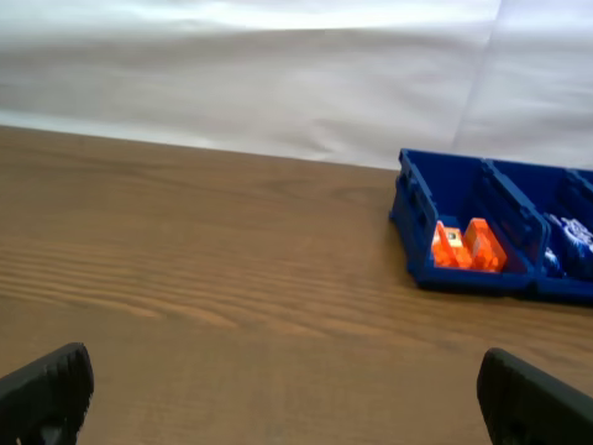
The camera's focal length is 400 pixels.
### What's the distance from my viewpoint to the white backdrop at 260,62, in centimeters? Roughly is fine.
53

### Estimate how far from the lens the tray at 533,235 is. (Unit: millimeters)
360

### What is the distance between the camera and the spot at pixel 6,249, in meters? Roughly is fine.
0.36

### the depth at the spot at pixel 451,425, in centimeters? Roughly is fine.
27

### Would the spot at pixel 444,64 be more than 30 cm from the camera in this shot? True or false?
true

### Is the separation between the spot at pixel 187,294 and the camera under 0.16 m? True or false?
false

